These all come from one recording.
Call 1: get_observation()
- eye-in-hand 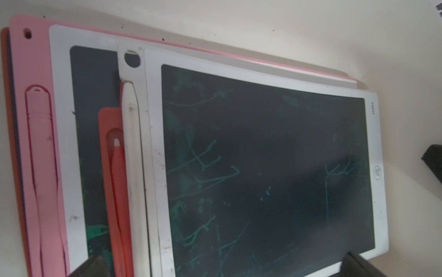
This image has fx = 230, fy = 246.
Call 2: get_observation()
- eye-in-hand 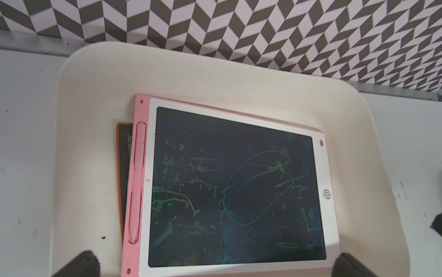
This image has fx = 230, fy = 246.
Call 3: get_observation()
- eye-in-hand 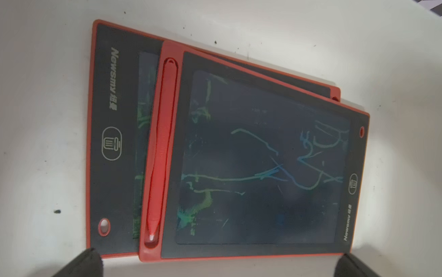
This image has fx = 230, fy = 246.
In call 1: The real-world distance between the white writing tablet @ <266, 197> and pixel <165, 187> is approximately 79mm.
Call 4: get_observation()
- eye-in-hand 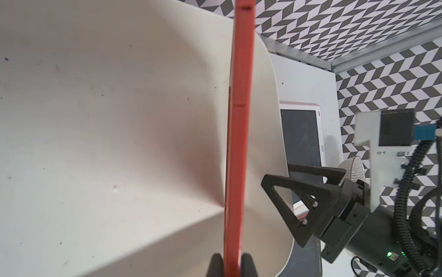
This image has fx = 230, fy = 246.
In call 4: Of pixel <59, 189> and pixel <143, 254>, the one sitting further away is pixel <143, 254>.
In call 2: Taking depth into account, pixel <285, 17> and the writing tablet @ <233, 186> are 224mm apart.
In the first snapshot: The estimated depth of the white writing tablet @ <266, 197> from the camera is 172mm.
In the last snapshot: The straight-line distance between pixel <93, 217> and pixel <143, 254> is 63mm.
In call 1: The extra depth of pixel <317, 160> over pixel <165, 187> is 72mm.
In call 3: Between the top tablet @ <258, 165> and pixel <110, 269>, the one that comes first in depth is pixel <110, 269>.
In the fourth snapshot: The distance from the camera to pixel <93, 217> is 186mm.
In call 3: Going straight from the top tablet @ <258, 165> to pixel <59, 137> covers 155mm.
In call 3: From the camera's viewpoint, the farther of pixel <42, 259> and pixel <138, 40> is pixel <138, 40>.
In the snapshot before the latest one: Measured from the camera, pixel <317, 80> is 245mm away.
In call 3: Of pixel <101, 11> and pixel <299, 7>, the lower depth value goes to pixel <101, 11>.
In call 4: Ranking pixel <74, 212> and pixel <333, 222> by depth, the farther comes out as pixel <333, 222>.
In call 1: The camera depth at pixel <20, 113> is 98mm.
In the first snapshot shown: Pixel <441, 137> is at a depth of 242mm.
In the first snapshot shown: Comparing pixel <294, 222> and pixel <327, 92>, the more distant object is pixel <327, 92>.
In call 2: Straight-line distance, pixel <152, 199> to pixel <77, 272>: 167mm.
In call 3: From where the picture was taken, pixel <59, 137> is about 139mm away.
